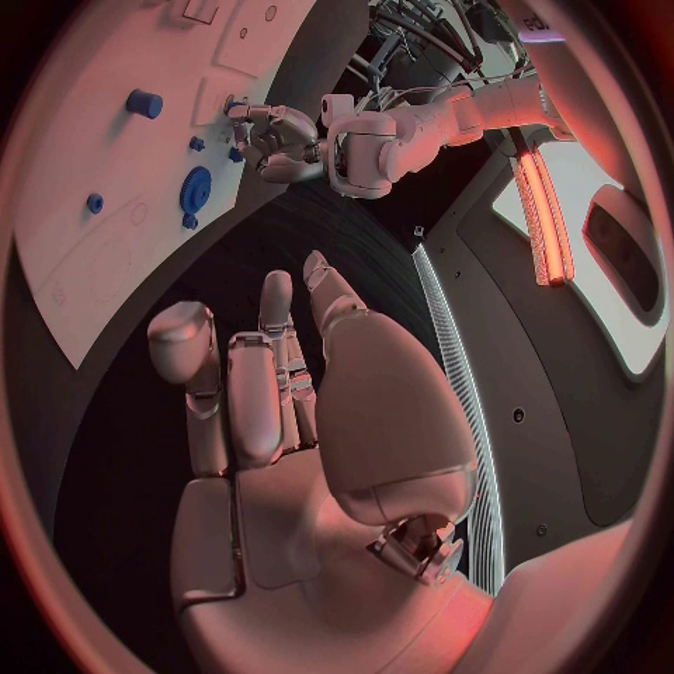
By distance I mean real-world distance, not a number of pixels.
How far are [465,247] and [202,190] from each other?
8.402 feet

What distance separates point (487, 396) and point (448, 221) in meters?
2.168

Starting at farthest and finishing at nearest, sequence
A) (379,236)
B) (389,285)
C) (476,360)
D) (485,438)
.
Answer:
(379,236), (389,285), (476,360), (485,438)

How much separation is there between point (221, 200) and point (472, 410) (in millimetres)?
1733

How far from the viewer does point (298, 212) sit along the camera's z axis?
1345mm

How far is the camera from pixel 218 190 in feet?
0.894

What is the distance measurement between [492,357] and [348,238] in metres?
1.518

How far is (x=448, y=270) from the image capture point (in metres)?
2.026

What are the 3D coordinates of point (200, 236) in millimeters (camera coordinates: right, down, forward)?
(-262, -160, 303)

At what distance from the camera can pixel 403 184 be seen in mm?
2222

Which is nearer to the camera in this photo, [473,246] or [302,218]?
[302,218]

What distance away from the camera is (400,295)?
177.9cm

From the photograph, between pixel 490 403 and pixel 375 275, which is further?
pixel 375 275

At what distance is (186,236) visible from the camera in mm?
249

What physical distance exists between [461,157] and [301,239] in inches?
109.23

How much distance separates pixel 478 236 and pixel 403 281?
3.493 ft

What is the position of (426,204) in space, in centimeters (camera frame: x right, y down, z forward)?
(140.5, -158.3, 235.1)

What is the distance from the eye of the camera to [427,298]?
2.197 m

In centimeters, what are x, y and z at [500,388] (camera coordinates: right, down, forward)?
(127.1, 31.0, 106.9)

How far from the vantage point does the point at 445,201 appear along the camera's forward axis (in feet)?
7.564

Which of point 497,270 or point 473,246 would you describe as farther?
point 473,246

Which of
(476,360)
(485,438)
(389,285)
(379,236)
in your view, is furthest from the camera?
(379,236)

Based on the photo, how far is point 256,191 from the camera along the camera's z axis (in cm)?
44.5
